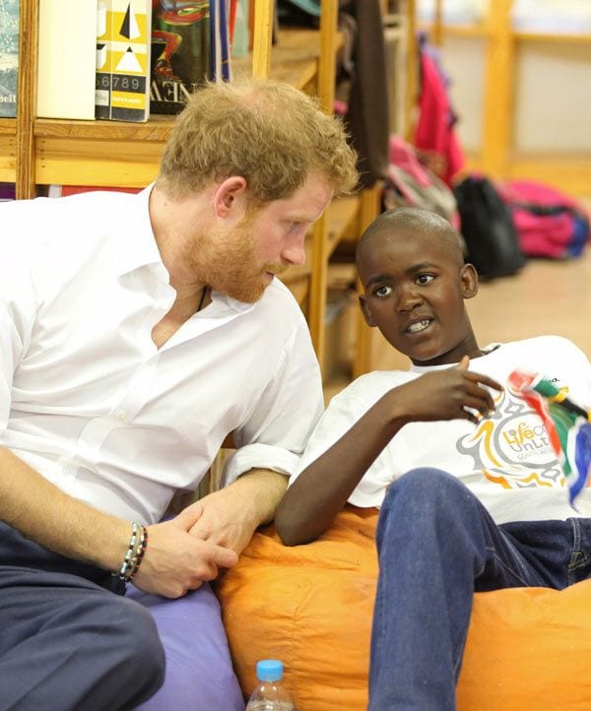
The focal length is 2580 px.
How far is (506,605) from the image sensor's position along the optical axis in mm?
3883

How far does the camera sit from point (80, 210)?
4227 mm

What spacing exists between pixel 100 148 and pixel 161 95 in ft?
0.55

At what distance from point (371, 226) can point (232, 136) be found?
2.08 feet

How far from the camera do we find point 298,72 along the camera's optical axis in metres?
6.12

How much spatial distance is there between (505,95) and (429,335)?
1202 cm

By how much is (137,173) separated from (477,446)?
972 mm

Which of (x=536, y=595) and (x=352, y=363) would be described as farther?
(x=352, y=363)

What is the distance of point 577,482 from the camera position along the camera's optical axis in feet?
13.6

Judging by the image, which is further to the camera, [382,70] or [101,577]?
[382,70]

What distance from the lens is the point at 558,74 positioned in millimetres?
16344

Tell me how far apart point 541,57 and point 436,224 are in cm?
1183

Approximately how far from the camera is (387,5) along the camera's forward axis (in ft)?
34.1

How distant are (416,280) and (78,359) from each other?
71cm

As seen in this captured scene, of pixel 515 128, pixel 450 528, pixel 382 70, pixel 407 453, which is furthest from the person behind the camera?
pixel 515 128

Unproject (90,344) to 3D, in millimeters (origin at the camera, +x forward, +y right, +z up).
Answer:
(4113, -327, 18)

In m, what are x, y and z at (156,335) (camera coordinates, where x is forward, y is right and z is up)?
(4.27, -0.23, 0.03)

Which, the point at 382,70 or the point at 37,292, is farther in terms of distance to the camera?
the point at 382,70

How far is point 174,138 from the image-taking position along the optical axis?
4.23 metres

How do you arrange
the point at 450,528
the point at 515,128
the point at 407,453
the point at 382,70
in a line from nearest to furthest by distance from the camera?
the point at 450,528 → the point at 407,453 → the point at 382,70 → the point at 515,128

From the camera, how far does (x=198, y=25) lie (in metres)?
4.81

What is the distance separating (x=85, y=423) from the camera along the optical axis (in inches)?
165

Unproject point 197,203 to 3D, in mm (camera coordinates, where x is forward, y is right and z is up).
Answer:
(4191, -159, 247)
